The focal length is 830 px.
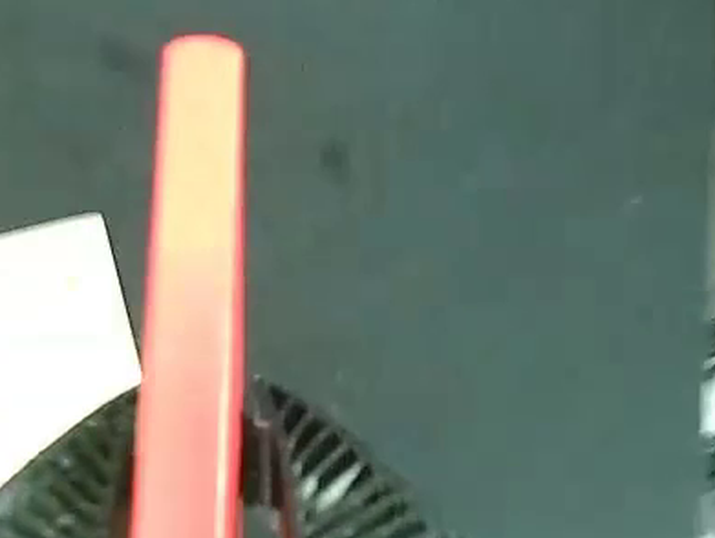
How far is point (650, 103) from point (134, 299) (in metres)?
0.213

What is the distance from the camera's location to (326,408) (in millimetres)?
281

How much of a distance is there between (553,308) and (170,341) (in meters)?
0.248

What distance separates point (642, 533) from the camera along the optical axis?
15.00 inches

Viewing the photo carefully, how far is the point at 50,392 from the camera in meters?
0.230

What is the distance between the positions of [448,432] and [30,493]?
23.1 centimetres

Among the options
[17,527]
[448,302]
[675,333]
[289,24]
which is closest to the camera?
[17,527]

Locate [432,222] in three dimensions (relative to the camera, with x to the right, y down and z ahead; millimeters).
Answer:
(26, -16, 292)

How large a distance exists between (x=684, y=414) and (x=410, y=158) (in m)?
0.187

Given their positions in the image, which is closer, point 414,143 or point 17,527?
point 17,527

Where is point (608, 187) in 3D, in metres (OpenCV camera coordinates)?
(0.095, -0.031, 0.332)

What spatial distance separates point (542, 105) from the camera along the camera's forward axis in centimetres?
30.8

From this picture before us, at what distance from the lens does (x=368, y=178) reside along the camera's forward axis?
0.276 m

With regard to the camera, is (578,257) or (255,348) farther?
(578,257)

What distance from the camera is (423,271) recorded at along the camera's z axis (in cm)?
29.3

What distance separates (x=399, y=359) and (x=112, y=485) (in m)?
0.201

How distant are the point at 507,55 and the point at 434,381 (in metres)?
0.116

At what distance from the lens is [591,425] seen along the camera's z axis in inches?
13.79

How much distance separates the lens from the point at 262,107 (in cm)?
25.2

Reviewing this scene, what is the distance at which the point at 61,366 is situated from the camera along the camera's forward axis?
23.0 centimetres

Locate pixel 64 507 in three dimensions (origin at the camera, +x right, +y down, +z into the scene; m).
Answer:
(-0.034, 0.028, 0.093)

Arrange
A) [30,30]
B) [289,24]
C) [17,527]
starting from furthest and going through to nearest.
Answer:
[289,24] > [30,30] > [17,527]

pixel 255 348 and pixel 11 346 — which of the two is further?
pixel 255 348
